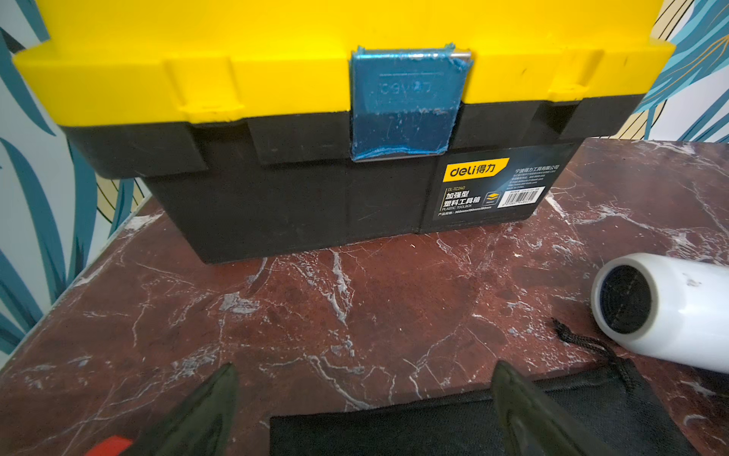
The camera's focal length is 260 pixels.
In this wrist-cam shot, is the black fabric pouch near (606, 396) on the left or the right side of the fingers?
Right
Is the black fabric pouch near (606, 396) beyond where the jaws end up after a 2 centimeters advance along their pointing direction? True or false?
True
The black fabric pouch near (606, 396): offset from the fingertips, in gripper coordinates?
Right: 16.0 centimeters, then down: 8.1 centimeters, then forward: 4.0 centimeters
